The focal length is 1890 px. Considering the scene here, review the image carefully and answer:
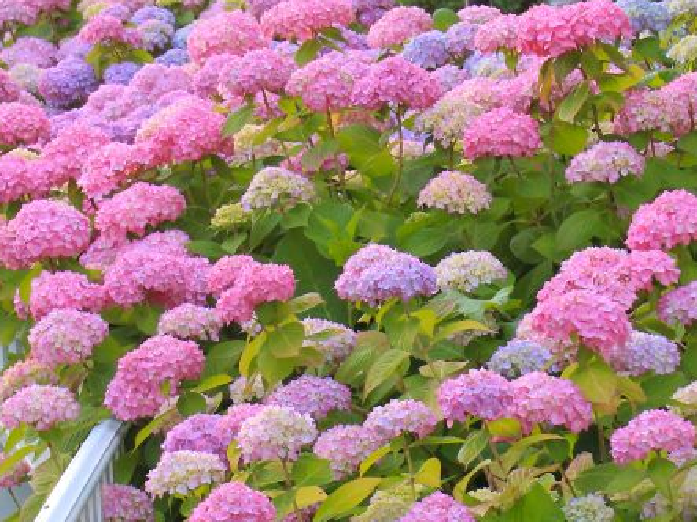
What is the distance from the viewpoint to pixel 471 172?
13.5 feet

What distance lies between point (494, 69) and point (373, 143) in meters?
0.50

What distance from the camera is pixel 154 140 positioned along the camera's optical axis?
13.6 feet

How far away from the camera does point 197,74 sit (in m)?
4.57

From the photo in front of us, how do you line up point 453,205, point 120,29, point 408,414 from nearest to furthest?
1. point 408,414
2. point 453,205
3. point 120,29

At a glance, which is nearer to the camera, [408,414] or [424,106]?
[408,414]

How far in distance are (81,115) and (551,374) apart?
2.09 m

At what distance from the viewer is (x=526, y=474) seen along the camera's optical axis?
2.85 metres

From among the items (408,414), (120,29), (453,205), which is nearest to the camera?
(408,414)

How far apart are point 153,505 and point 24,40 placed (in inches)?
122

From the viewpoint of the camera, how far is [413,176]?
4.21 metres

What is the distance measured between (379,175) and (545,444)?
4.07 ft

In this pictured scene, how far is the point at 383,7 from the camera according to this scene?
637 centimetres

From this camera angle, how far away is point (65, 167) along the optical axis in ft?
14.3

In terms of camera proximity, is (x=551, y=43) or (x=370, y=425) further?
(x=551, y=43)

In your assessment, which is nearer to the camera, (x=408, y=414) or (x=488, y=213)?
(x=408, y=414)

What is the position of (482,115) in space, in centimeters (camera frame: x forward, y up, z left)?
(396, 30, -27)

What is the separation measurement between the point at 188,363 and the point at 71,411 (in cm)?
29

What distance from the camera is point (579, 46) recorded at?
154 inches

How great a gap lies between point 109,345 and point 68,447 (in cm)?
23

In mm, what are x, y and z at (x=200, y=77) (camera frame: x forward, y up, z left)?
(4481, 431, 349)

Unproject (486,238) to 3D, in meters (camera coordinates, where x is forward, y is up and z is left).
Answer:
(3.91, 0.05, -0.28)

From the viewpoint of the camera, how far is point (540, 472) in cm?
295
